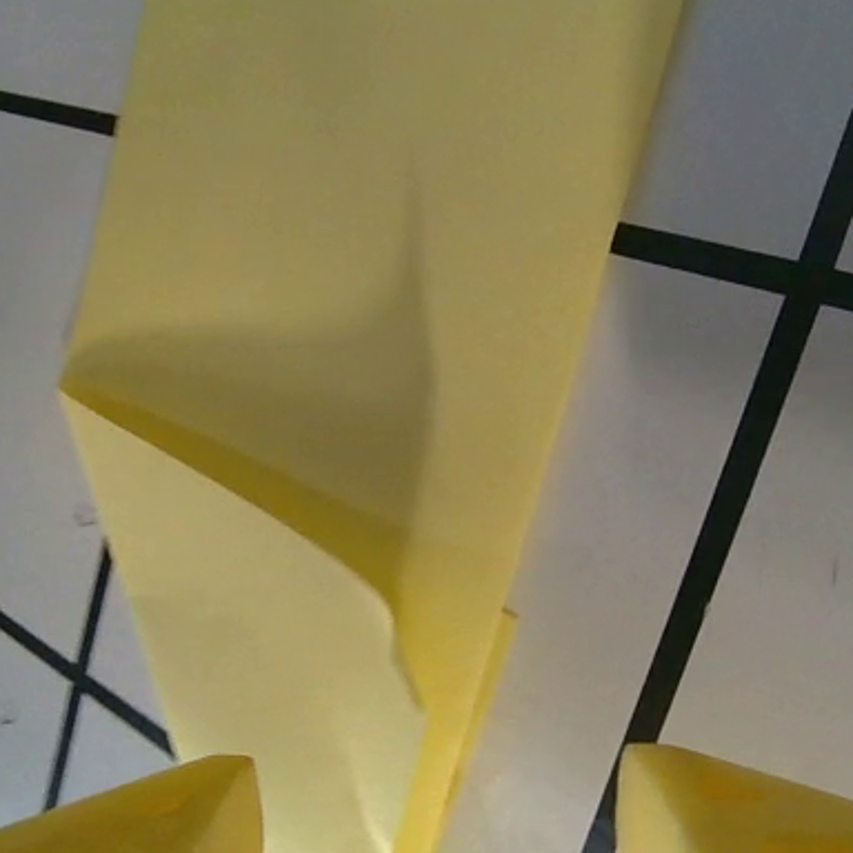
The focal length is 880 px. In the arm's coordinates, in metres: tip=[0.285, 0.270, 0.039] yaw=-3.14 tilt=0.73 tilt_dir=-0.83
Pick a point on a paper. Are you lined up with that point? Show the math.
Paper: pixel (378, 147)
Going straight down, the gripper lands at: (541, 739)
Error right in the picture ≈ -0.022 m
Error up in the picture ≈ 0.084 m
Picture right, in the arm's axes = (cos(yaw), sin(yaw)) = (cos(-3.14), sin(-3.14)) = (-1.000, -0.002)
Picture up, in the arm's axes = (-sin(yaw), cos(yaw)) = (0.002, -1.000)
Move = error right × picture right + error up × picture up = -0.022 × (-1.000, -0.002) + 0.084 × (0.002, -1.000) = (0.022, -0.084) m
Target = tip + move = (0.285, 0.270) + (0.022, -0.084) = (0.307, 0.186) m
Length of the move = √(0.022² + (-0.084)²) = 0.087 m
Lined up (within 0.02 m)? 0.087 ≥ 0.02, so no
